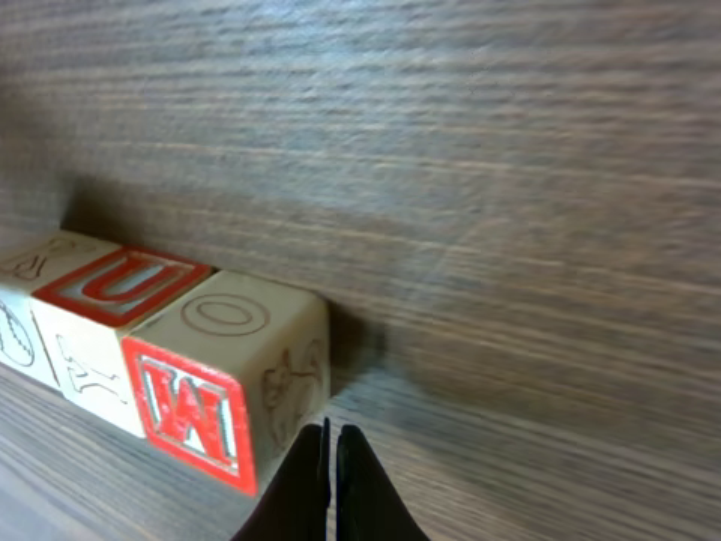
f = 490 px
distance from camera to pixel (239, 471) (millimetres) ... 92
depth reading for pixel (111, 445) (millimetres) ... 187
est. distance pixel (634, 498) to pixel (111, 445) (millimetres) ... 179
pixel (212, 323) camera depth (millimetres) ... 94
est. distance pixel (691, 504) to pixel (212, 323) (millimetres) ... 92
pixel (410, 44) depth (millimetres) ... 75
pixel (239, 471) to pixel (410, 44) straight line (millimetres) ... 81
depth reading for pixel (691, 504) (millimetres) ... 87
